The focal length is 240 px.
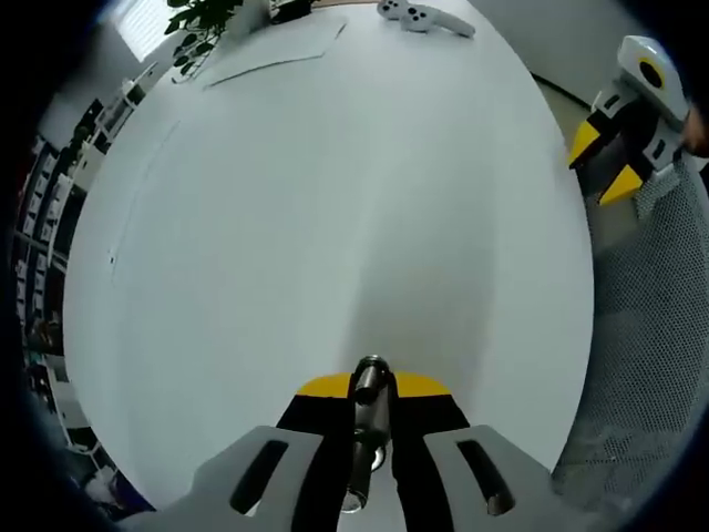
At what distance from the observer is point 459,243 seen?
156mm

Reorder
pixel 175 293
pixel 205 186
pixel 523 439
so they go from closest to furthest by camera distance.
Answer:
pixel 523 439 → pixel 175 293 → pixel 205 186

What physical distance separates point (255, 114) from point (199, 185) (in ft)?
0.345

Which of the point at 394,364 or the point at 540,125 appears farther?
the point at 540,125

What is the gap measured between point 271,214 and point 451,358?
17.1 cm

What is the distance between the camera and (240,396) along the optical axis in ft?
0.473

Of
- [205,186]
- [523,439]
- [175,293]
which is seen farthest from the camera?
[205,186]

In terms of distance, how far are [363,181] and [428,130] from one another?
0.269 feet

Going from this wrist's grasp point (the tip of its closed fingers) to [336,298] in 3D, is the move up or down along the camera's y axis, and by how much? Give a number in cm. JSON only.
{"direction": "up", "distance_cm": 3.1}

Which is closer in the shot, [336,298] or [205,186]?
[336,298]

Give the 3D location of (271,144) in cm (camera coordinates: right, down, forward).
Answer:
(-9.3, -12.2, 19.1)

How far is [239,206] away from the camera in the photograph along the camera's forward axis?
178mm

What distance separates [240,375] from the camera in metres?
0.148

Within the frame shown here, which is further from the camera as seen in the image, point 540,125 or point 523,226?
point 540,125

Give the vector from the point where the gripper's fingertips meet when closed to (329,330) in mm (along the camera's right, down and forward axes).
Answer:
(-23, -10, 27)

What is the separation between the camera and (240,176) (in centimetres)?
18.6

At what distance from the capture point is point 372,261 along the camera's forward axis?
0.520ft

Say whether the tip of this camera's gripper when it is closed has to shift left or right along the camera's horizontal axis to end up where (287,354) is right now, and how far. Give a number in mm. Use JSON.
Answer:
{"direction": "left", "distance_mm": 53}

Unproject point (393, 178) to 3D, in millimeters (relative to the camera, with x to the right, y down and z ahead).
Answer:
(20, -70, 171)

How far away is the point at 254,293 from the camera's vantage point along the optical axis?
0.161 m

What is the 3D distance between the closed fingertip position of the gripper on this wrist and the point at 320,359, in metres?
0.038

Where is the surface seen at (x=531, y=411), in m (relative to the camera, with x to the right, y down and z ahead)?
(0.128, 0.111, 0.124)

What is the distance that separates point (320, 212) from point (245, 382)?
14.4cm

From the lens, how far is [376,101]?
0.633 ft

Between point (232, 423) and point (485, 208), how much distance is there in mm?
270

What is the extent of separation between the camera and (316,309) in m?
0.155

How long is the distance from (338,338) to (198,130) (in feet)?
1.087
